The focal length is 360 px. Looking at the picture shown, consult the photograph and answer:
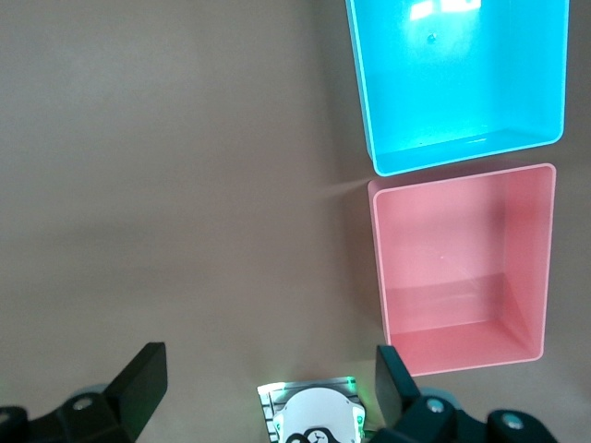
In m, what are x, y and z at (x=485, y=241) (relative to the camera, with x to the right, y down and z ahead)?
(0.322, 0.031, 0.610)

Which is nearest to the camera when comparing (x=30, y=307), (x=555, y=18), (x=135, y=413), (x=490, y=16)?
(x=135, y=413)

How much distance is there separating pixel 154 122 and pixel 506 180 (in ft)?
1.854

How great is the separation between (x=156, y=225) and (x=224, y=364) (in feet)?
1.006

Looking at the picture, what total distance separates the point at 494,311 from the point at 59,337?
82.6 centimetres

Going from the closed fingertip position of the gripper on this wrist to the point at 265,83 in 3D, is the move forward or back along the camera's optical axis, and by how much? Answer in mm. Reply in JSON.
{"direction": "forward", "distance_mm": 365}

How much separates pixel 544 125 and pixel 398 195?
0.216 metres

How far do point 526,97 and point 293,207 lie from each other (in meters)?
0.372

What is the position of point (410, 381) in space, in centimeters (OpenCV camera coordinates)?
(3.8, 5.4, 12.0)

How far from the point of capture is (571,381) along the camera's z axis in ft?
2.319

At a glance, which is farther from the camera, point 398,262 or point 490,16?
point 398,262

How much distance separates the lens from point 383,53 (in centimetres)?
51.2

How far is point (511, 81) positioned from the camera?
1.685 ft

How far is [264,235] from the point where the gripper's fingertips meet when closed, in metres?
0.450

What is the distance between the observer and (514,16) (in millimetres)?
484

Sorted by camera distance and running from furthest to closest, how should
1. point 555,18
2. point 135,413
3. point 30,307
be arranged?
point 30,307, point 555,18, point 135,413

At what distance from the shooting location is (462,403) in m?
0.730

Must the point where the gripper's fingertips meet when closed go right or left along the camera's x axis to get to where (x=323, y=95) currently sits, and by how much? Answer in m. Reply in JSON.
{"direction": "right", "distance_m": 0.050}

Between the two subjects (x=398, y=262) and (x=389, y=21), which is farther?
(x=398, y=262)

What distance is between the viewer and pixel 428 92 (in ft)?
1.737

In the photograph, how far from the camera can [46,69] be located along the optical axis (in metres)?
0.523

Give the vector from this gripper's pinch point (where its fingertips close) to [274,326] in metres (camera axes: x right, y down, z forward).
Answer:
(-0.032, 0.135, 0.508)

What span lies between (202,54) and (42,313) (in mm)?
558

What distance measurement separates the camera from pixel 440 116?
541 mm

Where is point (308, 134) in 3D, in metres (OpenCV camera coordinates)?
(0.017, -0.137, 0.553)

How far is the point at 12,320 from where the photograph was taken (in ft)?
2.201
